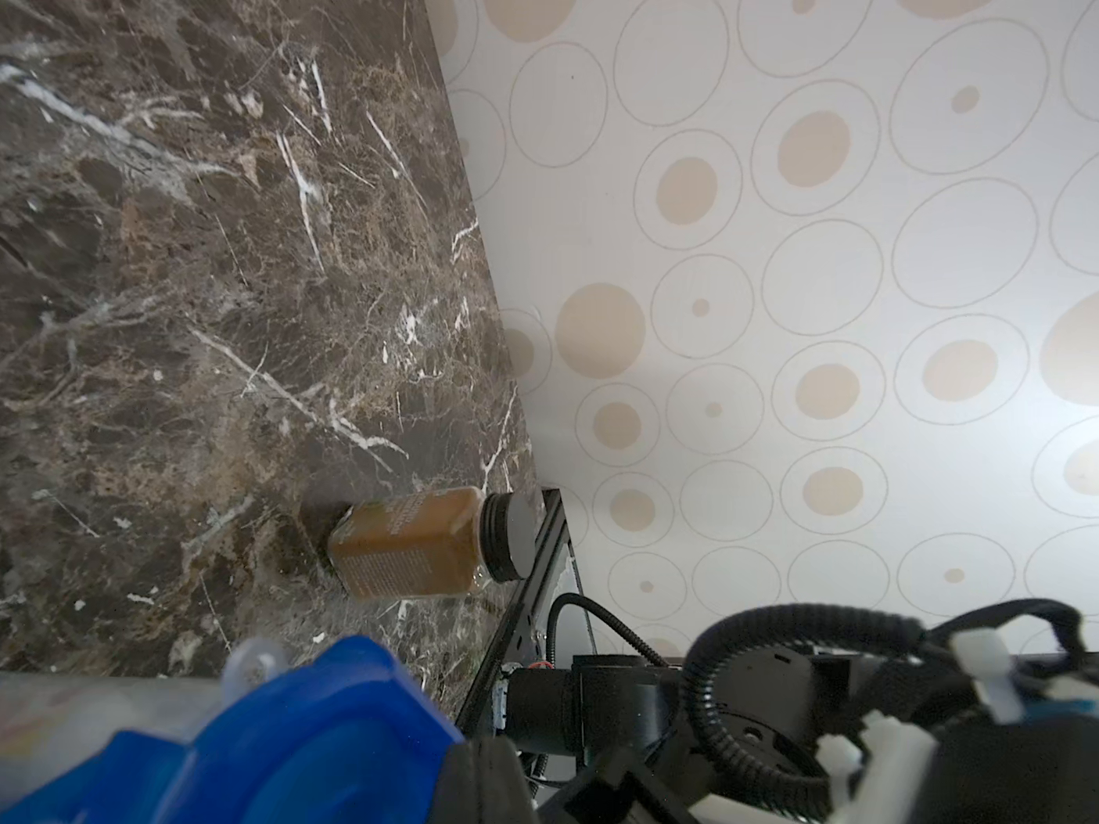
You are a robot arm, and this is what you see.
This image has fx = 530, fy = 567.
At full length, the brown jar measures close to 110 millimeters.
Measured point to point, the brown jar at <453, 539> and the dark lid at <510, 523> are 29 millimeters apart.
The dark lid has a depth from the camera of 257 millimeters.
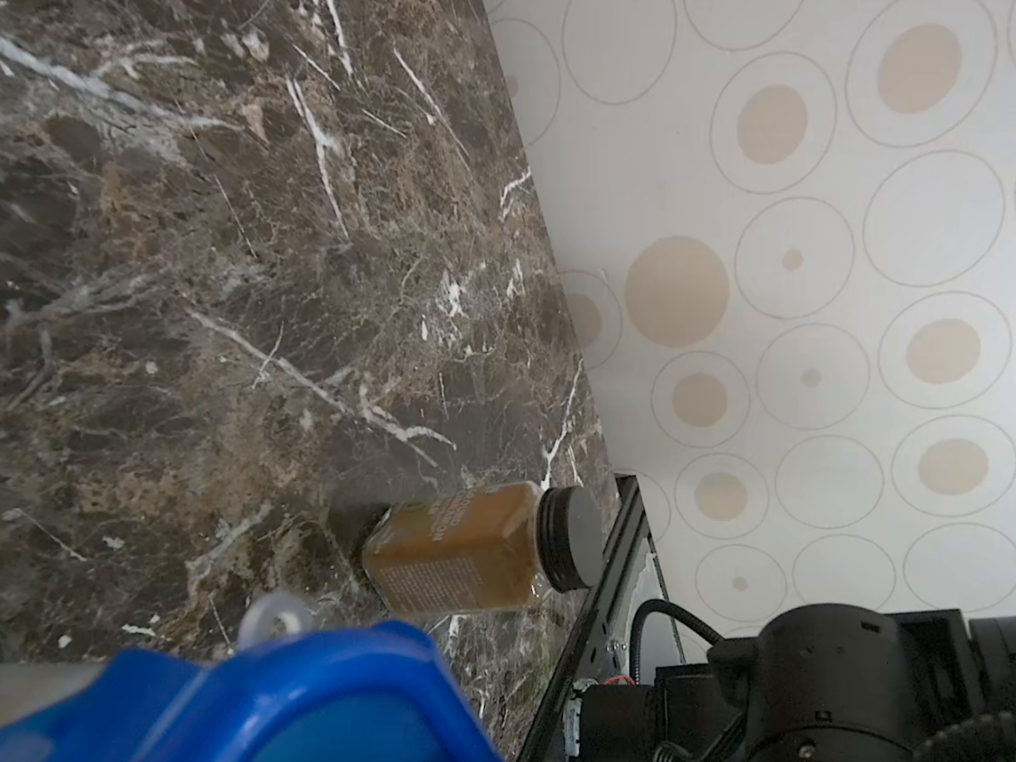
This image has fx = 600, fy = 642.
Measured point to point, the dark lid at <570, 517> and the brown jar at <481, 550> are 41 millimeters apart.
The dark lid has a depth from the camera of 247 millimeters.
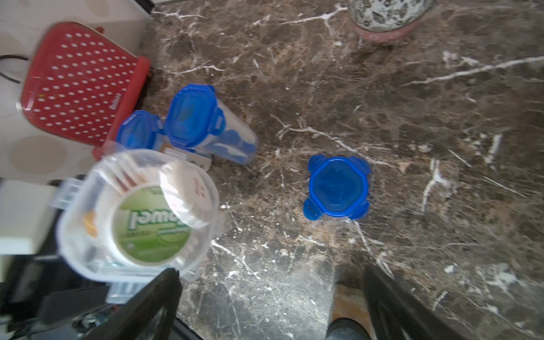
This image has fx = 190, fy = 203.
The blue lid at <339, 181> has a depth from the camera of 294 millimeters.
